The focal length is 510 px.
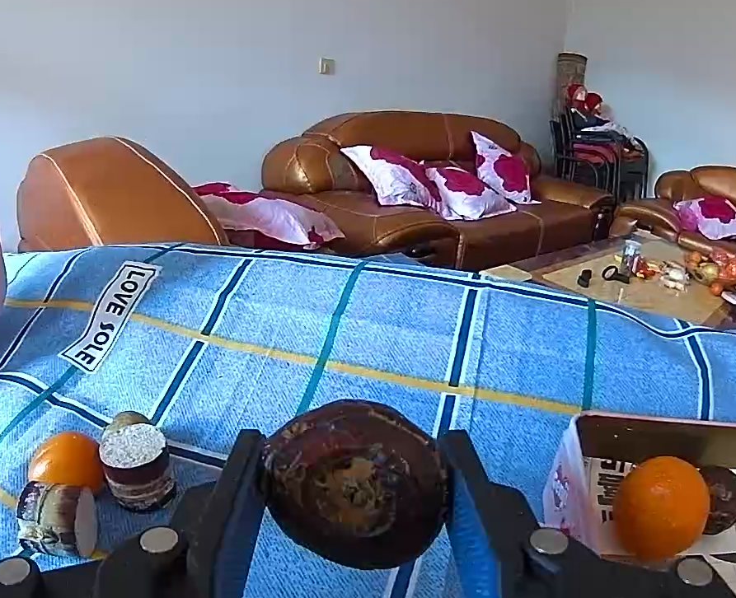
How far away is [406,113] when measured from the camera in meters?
2.731

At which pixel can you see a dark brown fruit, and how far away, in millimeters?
(355, 496), 96 millimeters

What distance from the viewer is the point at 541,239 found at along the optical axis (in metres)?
2.539

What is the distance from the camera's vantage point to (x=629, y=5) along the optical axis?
331.5 cm

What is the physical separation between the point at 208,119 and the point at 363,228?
0.988 meters

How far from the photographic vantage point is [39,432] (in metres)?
0.232

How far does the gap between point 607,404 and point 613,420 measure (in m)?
0.047

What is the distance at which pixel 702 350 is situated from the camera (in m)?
0.273

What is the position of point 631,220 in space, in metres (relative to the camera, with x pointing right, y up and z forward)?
(1.696, 0.511, 2.919)

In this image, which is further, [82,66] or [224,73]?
[224,73]

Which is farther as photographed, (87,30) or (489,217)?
(489,217)

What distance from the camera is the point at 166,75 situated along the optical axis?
200.1 cm

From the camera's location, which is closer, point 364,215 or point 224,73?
point 364,215

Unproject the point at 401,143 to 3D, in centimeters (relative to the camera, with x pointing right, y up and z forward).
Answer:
(18.4, 82.9, 261.8)

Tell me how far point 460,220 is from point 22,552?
223.6 cm

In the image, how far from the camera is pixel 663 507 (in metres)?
0.177

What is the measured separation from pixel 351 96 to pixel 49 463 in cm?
276.9

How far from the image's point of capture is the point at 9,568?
58 millimetres
